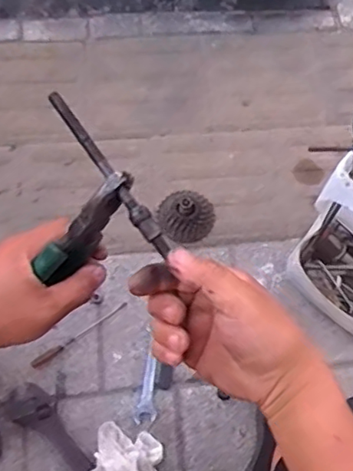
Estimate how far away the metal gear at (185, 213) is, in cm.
109.7
